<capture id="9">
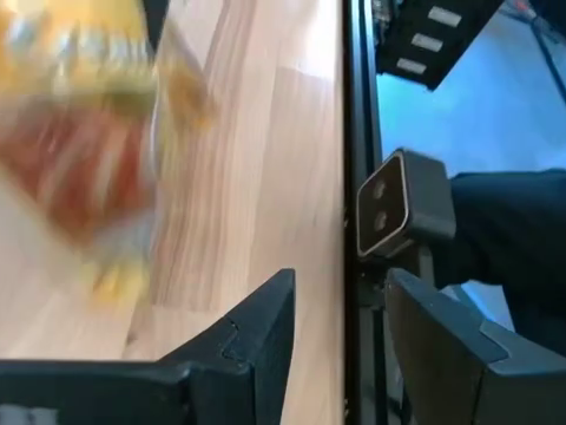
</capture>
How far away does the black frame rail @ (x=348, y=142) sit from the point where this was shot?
The distance from the camera to the black frame rail @ (x=348, y=142) is 0.257m.
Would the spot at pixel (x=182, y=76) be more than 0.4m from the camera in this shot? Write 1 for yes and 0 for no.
0
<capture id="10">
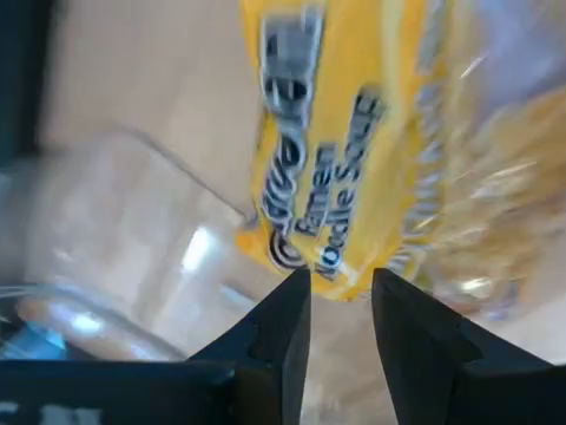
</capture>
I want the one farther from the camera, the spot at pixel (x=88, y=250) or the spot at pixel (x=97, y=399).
Of the pair the spot at pixel (x=88, y=250) and the spot at pixel (x=97, y=399), the one farther out is the spot at pixel (x=88, y=250).
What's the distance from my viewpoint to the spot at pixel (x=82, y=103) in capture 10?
The estimated depth of the spot at pixel (x=82, y=103) in capture 10 from the camera is 0.176m.
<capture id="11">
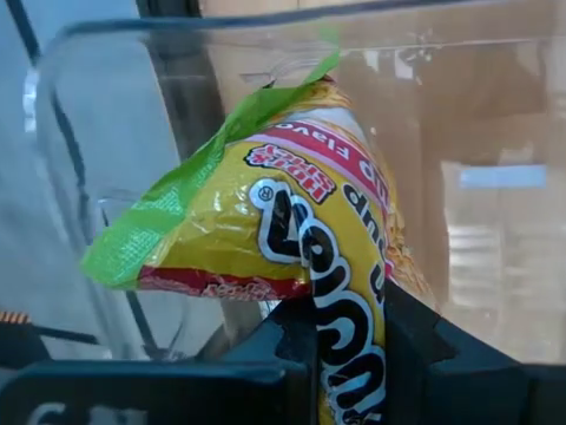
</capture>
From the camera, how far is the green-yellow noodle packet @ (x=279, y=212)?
The camera's distance to the green-yellow noodle packet @ (x=279, y=212) comes out to 0.077m.
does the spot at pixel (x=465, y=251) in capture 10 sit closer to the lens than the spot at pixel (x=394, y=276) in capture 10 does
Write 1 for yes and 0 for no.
0
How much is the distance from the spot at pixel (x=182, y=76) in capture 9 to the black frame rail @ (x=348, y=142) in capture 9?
The spot at pixel (x=182, y=76) in capture 9 and the black frame rail @ (x=348, y=142) in capture 9 sit about 0.114m from each other.
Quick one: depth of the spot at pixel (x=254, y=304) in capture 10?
The camera sees the spot at pixel (x=254, y=304) in capture 10 at a depth of 0.228m.
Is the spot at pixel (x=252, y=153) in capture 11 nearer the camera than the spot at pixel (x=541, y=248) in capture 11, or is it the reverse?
From the camera's viewpoint, the closer of the spot at pixel (x=252, y=153) in capture 11 and the spot at pixel (x=541, y=248) in capture 11 is the spot at pixel (x=252, y=153) in capture 11.
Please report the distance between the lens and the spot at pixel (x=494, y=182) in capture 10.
Measured from the camera, the spot at pixel (x=494, y=182) in capture 10 is 0.143m away.
